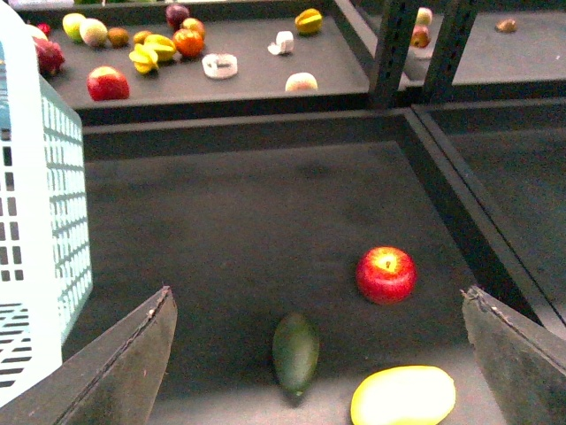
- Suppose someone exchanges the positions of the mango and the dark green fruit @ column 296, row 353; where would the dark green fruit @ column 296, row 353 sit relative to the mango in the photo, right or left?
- right
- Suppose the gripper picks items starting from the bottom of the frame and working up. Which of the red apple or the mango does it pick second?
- the red apple
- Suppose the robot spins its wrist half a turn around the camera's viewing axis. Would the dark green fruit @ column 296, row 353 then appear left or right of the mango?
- right
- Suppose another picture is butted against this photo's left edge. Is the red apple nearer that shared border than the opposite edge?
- no
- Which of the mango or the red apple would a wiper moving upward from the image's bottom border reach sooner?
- the mango
